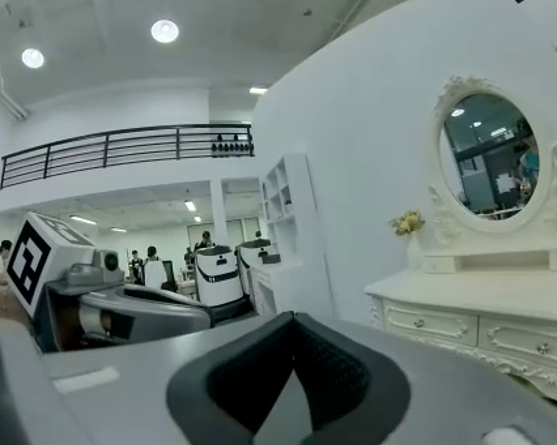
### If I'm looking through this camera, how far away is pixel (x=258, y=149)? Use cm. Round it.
335 cm

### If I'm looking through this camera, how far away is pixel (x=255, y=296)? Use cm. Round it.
252 cm

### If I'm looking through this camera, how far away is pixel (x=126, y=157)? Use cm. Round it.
310 cm

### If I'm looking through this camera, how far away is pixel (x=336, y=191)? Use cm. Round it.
161 cm

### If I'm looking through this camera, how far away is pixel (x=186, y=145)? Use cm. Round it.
346 cm

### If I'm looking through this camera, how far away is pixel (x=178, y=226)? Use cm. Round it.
518 cm

